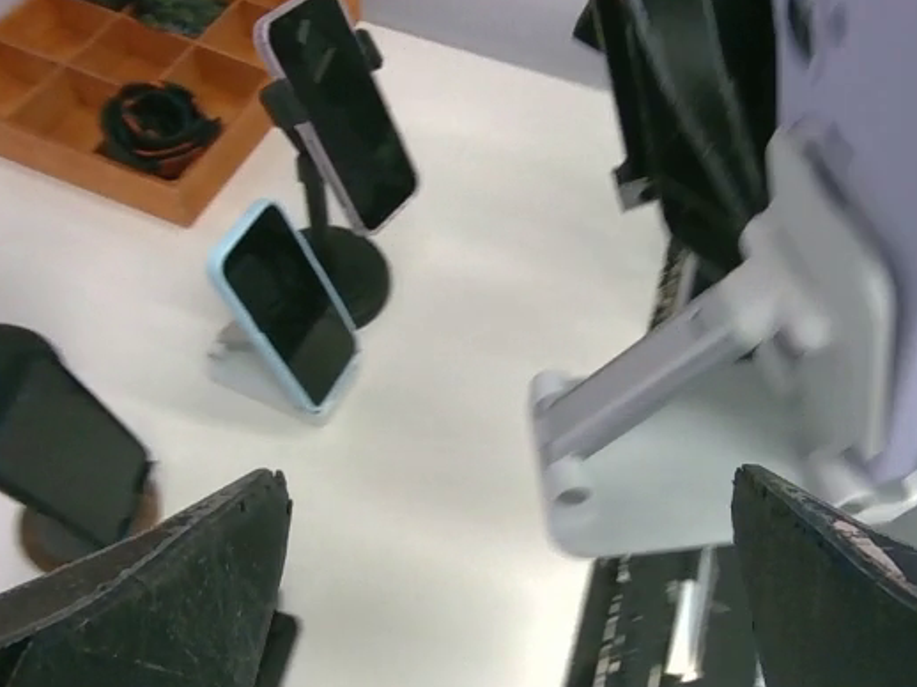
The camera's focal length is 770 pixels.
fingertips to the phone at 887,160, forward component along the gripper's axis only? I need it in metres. 0.042 m
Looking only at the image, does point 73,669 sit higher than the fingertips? no
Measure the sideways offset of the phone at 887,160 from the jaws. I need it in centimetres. right: 7.1 cm
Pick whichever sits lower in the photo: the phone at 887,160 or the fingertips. the fingertips
